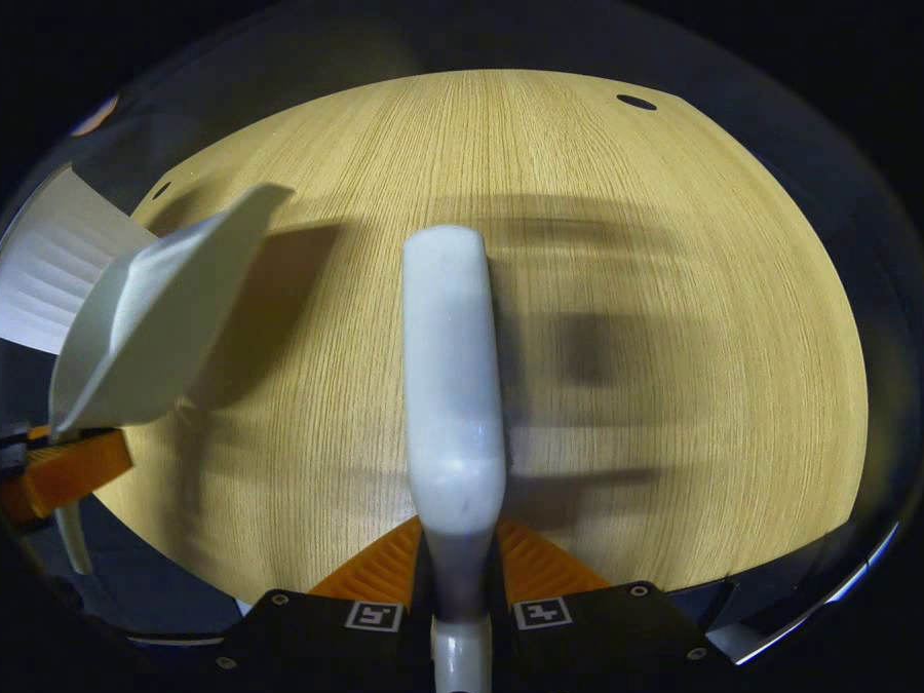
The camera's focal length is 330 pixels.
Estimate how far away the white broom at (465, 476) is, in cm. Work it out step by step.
Actual size ≈ 3.3 cm
Opposite edges: (409, 479), (506, 474)
Apparent size = √((506 − 409)² + (479 − 474)²) = 97 px
Distance from the camera = focal length × actual size ÷ apparent size = 330 × 3.3 ÷ 97 = 11.2 cm
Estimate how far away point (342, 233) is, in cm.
17.6
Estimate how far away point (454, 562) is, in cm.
10.3
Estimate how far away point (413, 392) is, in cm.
11.1
